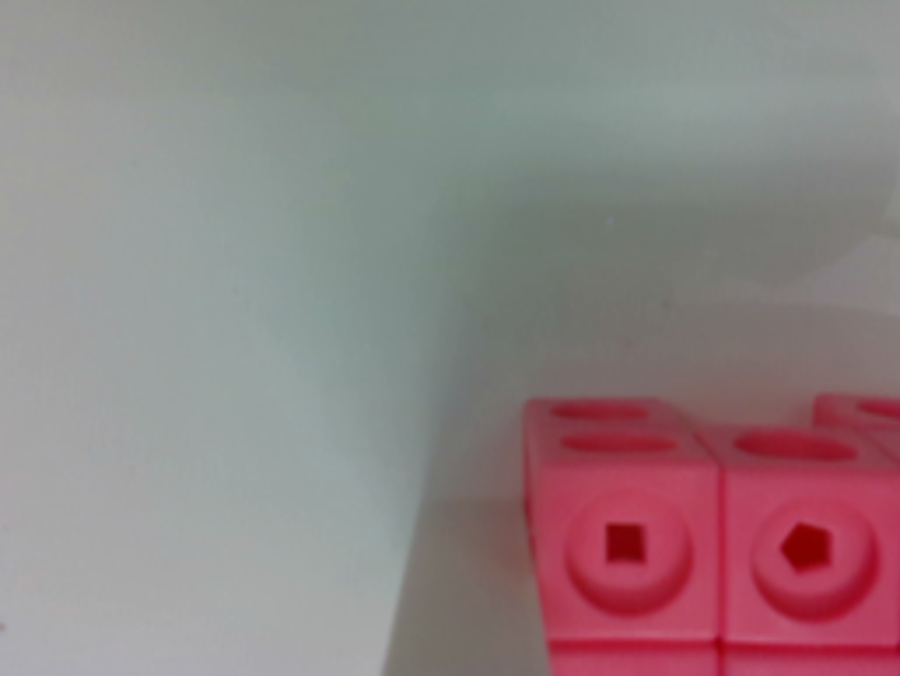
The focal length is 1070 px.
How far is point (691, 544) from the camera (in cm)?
11.6
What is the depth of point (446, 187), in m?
0.147
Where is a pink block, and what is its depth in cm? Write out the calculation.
Position in the image: (814, 499)
Opposite edges: (803, 432), (803, 642)
Span in pixels = 642 - 432 = 210 px
Actual span ≈ 2.4 cm
Distance = focal length · actual span / span in pixels = 1070 · 2.4 / 210 = 12.2 cm
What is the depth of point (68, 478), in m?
0.147
